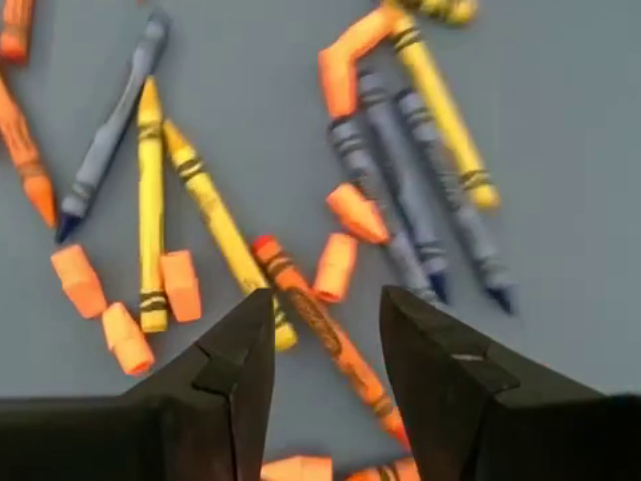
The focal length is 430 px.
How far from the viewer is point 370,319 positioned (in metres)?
0.16

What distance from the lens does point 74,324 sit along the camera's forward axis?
0.15 m

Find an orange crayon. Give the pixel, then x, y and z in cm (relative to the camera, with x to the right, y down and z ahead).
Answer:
(306, 310), at (-0.5, 2.5, 15.2)

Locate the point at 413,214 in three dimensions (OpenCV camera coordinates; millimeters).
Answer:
(34, -10, 162)

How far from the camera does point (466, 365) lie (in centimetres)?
7.0

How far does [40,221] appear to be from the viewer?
14.9 centimetres

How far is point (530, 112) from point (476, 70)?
2.8 centimetres

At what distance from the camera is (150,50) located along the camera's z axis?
0.515 ft

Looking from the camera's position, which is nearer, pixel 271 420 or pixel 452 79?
pixel 271 420

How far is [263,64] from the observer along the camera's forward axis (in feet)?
0.55

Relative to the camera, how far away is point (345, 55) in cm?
16.4

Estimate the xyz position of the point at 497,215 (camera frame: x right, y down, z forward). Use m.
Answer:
(0.068, -0.010, 0.173)

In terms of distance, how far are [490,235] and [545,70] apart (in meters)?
0.07

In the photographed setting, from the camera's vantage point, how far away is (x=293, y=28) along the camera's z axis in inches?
6.78

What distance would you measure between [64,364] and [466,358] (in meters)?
0.14

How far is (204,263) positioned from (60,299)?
52mm
